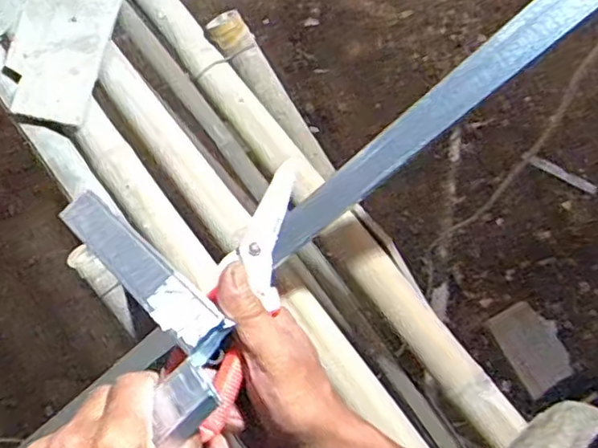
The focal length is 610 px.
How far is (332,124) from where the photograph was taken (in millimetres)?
2714

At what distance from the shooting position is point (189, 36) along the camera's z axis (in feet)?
2.907

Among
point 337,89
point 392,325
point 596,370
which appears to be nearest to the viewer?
point 392,325

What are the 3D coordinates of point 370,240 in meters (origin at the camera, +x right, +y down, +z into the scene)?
(0.093, 0.022, 0.802)

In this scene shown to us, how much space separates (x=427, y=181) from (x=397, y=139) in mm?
1919

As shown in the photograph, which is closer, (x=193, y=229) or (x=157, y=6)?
(x=193, y=229)

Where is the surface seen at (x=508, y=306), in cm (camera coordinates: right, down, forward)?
(82.9, 32.6, 243.1)

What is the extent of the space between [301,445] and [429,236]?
2.183m

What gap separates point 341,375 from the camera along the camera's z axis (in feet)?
2.414

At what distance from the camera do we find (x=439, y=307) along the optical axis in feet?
8.226

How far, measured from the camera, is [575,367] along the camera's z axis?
93.52 inches

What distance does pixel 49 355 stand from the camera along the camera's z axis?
2.505 meters

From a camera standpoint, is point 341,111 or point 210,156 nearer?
point 210,156

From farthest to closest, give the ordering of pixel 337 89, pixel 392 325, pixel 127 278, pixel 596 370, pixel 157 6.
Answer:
pixel 337 89 → pixel 596 370 → pixel 157 6 → pixel 392 325 → pixel 127 278

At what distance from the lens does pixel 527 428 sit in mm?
696

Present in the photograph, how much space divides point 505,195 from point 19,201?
6.800ft

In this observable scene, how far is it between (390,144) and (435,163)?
76.21 inches

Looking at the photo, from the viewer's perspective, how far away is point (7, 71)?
2.828 ft

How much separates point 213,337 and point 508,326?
2283 mm

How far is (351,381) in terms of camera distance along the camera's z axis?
0.735 meters

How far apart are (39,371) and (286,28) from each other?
175.2 centimetres

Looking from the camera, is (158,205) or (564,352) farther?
(564,352)

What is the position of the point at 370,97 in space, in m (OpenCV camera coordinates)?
(0.304, -0.542, 2.627)
